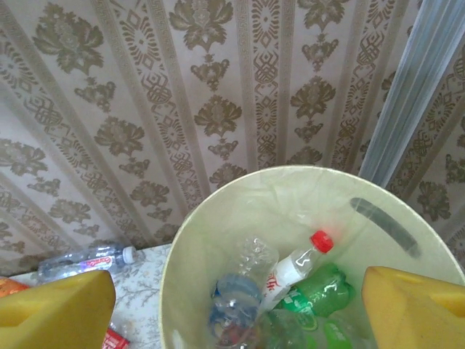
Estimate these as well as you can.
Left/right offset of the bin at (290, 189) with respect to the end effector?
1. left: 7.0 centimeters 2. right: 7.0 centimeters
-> 2.
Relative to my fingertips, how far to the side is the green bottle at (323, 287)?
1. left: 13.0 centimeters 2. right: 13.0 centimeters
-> 2.
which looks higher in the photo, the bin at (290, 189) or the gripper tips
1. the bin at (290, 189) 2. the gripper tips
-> 1.
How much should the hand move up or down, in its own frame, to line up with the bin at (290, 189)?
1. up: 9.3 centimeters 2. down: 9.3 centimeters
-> 2.
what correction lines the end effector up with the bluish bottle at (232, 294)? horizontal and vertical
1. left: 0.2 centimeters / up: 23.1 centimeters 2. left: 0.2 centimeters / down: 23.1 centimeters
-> 2.
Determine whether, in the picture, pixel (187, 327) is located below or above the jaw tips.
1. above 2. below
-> 2.
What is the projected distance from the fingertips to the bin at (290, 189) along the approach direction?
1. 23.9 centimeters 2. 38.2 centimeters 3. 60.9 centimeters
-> 1.
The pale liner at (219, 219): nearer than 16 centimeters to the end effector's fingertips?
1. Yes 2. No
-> 2.
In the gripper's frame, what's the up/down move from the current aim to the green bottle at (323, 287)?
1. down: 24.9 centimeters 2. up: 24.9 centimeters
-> 1.
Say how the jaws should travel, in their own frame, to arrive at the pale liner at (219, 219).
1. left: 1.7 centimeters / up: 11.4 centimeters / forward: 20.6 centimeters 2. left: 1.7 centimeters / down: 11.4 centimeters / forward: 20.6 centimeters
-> 2.
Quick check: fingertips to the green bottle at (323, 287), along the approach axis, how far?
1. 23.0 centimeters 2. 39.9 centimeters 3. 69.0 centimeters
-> 1.
